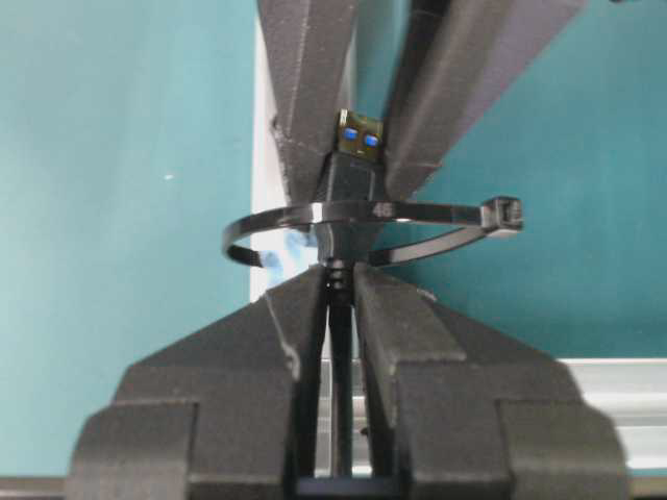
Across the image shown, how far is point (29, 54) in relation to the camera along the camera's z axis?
23.6 cm

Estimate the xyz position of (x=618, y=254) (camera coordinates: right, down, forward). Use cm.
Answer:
(9.9, -0.2, 23.3)

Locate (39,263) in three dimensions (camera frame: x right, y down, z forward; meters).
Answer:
(-0.092, 0.001, 0.214)

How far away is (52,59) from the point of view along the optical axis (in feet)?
0.78

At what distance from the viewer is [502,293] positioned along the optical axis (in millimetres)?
224

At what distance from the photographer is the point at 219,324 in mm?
110

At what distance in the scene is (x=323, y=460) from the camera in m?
0.17

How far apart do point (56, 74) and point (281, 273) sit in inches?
4.69

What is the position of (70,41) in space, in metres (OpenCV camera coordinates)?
(-0.091, -0.077, 0.239)

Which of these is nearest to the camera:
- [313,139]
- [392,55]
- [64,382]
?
[313,139]

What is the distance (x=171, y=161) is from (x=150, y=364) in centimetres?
14.7

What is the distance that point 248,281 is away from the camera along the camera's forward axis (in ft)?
0.71

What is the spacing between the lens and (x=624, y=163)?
0.801ft

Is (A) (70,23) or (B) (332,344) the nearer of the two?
(B) (332,344)

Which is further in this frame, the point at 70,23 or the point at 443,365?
the point at 70,23

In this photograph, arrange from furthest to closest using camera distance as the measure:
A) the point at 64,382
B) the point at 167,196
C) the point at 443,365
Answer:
the point at 167,196, the point at 64,382, the point at 443,365

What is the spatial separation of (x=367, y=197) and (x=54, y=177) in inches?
4.82

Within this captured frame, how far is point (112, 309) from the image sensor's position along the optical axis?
21.1 centimetres

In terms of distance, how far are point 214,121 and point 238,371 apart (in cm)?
15.9

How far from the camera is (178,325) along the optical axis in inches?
8.32

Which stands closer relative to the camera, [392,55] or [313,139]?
[313,139]

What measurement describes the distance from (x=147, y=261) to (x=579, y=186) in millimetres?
151

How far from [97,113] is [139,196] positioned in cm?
3.5
